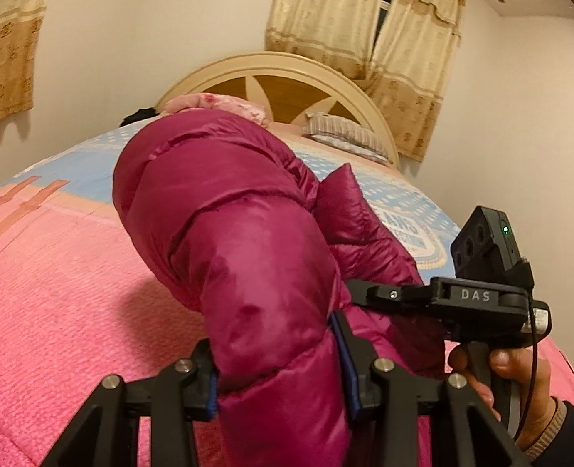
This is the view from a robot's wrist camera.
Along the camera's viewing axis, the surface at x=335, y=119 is 158.8 cm out.
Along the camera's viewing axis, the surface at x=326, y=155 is 117.1 cm out.
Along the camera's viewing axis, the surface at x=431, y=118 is 170.3 cm out.
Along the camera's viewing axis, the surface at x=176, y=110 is 120.6 cm out.
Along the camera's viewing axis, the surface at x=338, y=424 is 6.8 cm out.
